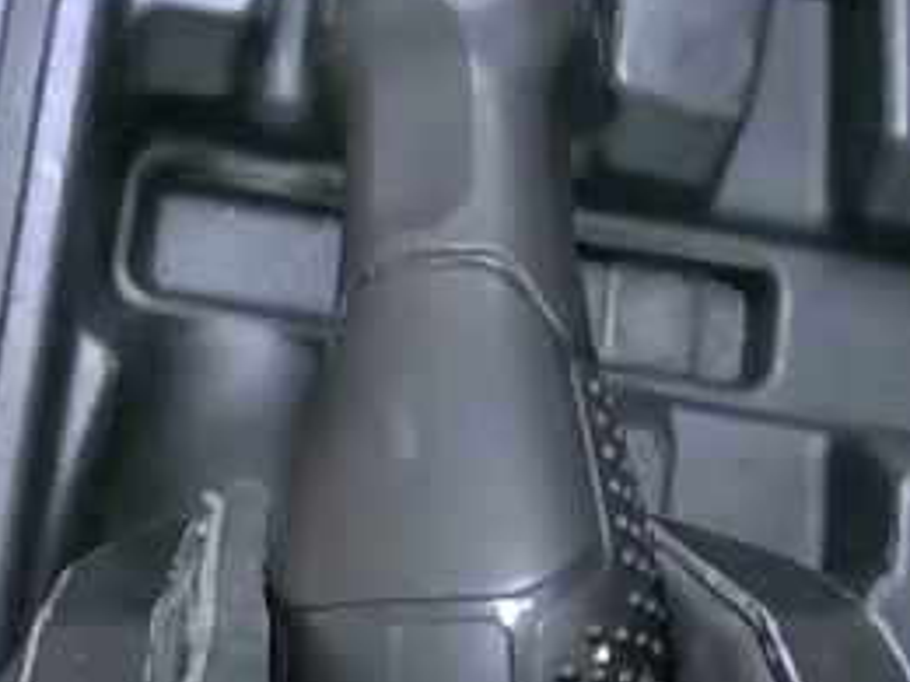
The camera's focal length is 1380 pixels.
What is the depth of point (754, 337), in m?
0.13
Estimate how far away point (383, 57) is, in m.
0.10
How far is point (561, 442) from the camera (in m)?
0.08
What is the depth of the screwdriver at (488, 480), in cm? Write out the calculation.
Real size ≈ 2.1 cm
Edges: (291, 482), (634, 479)
Size in the image = sqrt((634 - 291)^2 + (482 - 479)^2) = 343 px
Distance from the camera = focal length * real size / size in the image = 1380 * 2.1 / 343 = 8.4 cm
